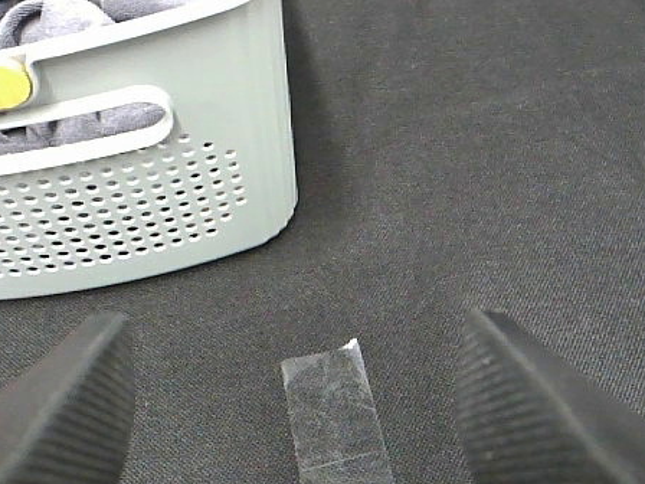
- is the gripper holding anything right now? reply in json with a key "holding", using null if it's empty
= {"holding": null}
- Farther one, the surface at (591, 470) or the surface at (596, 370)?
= surface at (596, 370)
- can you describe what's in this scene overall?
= a pale plastic basket with rows of small holes and a white-rimmed handle opening sits at the upper left, with grey fabric inside it. it's on a dark cloth surface, and a strip of clear-looking tape is stuck down near the bottom middle. two ridged gripper fingers show at the lower left and right.
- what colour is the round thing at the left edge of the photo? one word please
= yellow
